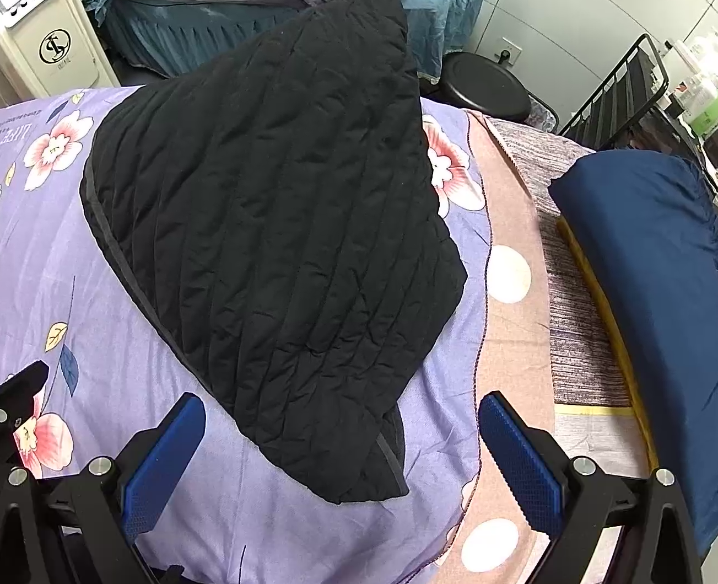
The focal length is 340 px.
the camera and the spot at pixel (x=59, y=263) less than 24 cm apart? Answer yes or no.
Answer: no
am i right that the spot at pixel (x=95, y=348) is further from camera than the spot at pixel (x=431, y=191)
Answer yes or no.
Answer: yes
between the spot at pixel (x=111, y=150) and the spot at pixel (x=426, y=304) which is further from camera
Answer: spot at pixel (x=426, y=304)
